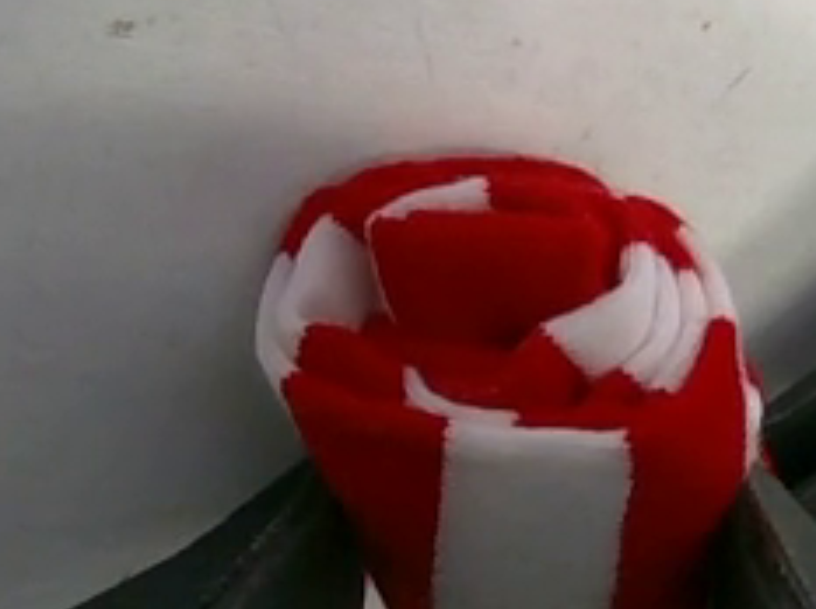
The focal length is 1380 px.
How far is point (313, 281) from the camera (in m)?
0.13
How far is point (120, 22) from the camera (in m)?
0.11
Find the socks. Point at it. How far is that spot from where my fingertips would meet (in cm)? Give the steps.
Where the fingertips would meet: pixel (535, 480), depth ≈ 14.9 cm
Socks: pixel (506, 379), depth ≈ 12.5 cm
Ahead = object depth - fingertip depth = 12.5 - 14.9 = -2.4 cm
Right of the fingertips ≈ -0.2 cm
Down from the fingertips ≈ -1.2 cm
Straight-line distance = √(ahead² + right² + down²) = √((-2.4)² + (-0.2)² + (-1.2)²) = 2.7 cm
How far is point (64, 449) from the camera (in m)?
0.13
